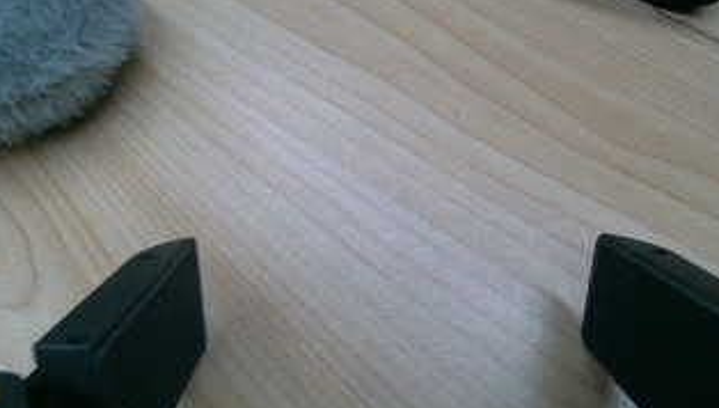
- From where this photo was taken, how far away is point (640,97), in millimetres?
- 138 millimetres
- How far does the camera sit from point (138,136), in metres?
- 0.128 metres
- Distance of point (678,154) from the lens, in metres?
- 0.128 metres
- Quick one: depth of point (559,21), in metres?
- 0.154 metres
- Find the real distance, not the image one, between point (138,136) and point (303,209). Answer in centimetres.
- 4.9 centimetres
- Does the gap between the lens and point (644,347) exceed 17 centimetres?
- no
